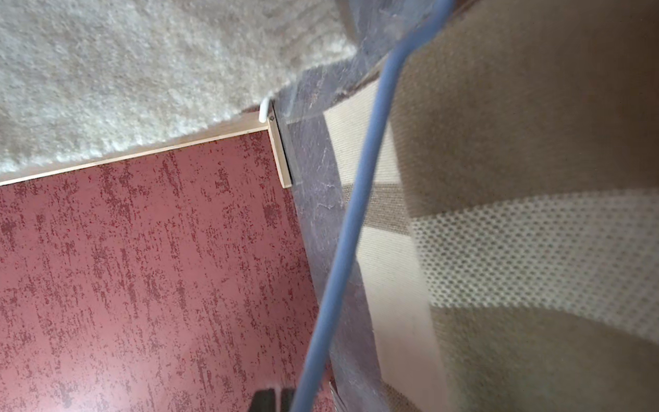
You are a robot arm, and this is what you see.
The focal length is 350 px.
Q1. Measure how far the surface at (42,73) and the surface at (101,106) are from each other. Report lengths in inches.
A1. 1.0 inches

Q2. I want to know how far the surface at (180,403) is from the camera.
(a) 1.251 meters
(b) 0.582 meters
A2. b

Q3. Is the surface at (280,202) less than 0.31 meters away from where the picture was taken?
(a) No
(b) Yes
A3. a

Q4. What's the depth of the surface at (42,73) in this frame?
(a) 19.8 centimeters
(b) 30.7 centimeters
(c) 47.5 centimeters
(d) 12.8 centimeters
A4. d

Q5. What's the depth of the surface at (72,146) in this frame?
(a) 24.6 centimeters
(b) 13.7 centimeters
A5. b

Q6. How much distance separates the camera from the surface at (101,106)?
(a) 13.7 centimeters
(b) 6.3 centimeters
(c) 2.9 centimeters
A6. a

